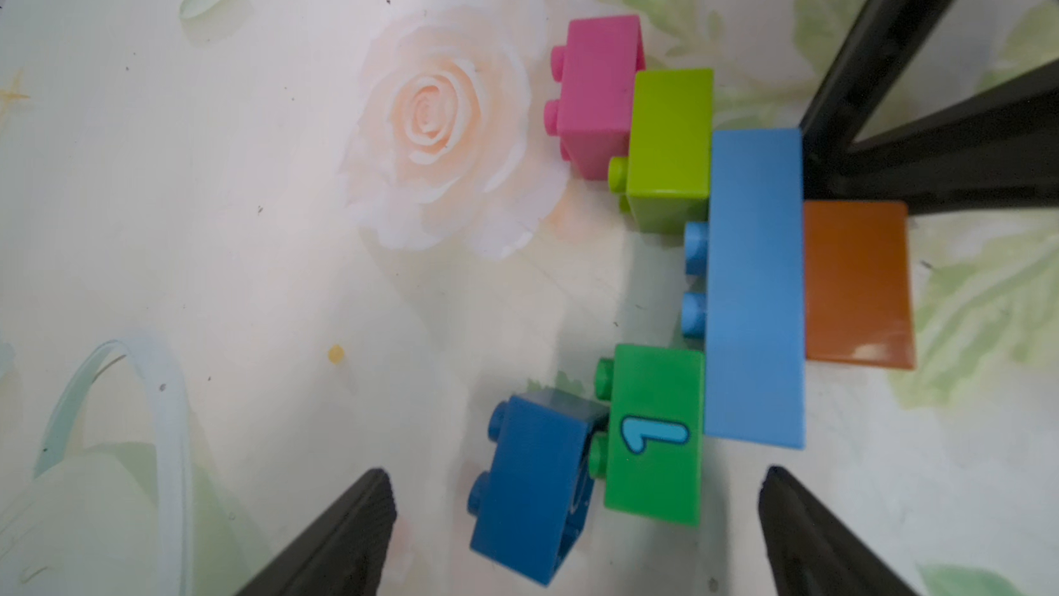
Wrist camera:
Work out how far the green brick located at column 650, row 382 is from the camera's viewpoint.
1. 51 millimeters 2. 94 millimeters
2

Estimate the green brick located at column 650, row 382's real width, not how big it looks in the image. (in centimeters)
2.1 centimeters

